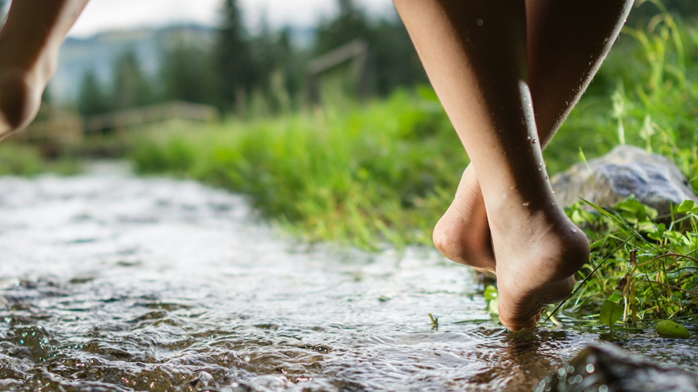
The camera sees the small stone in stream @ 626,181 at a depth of 1.39 metres.
